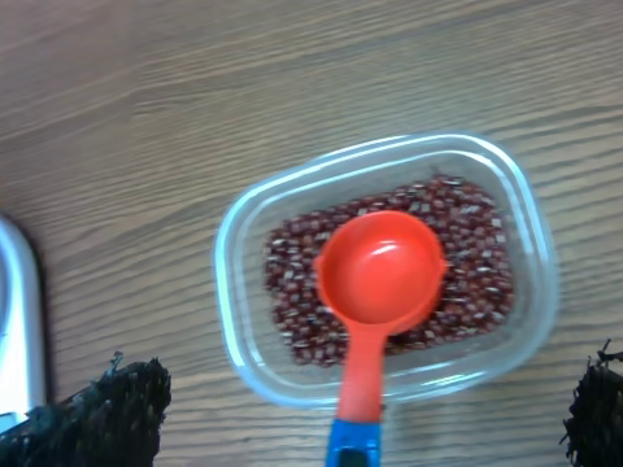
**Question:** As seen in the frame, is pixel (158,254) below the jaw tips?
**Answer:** No

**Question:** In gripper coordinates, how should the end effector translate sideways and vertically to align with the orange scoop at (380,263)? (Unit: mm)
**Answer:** Right 2 millimetres, then down 45 millimetres

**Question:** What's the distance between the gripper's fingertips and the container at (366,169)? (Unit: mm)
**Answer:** About 137 millimetres

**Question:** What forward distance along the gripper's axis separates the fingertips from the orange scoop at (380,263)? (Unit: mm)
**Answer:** About 139 millimetres

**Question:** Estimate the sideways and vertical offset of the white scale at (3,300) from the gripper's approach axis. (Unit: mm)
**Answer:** Left 258 millimetres, then down 92 millimetres

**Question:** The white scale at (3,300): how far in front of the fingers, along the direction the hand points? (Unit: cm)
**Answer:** About 16.8 centimetres

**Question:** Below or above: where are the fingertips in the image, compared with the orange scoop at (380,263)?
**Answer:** Below

